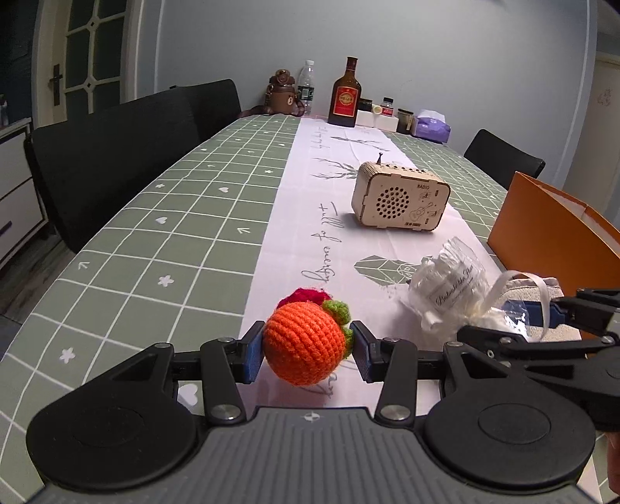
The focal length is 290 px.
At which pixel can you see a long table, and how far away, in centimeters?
[163,217], 30.2 centimeters

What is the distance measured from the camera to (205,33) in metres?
0.830

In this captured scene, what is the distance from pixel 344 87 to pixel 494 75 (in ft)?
2.395

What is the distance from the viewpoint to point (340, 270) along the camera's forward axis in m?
0.271

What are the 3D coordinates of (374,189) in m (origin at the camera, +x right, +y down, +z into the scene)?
(0.071, -0.077, 0.314)

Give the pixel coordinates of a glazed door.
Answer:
(83, 58)

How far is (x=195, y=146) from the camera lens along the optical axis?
546 mm

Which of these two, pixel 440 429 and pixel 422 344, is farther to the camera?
pixel 422 344

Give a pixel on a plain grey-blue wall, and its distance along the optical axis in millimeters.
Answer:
(388, 47), 874 millimeters

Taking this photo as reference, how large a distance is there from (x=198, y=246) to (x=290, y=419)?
9.46 inches

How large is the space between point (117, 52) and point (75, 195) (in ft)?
4.275

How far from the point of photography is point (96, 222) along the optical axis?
0.909 feet

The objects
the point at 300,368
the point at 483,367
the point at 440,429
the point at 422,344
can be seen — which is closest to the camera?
the point at 440,429

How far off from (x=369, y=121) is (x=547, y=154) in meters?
1.030

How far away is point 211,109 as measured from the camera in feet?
2.172

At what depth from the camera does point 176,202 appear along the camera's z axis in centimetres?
33.6

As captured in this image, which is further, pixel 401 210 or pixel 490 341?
pixel 401 210

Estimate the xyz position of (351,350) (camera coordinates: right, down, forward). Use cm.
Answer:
(2.0, 4.5, 13.7)

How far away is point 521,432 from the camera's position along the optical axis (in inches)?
1.66

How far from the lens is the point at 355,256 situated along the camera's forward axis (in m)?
0.292
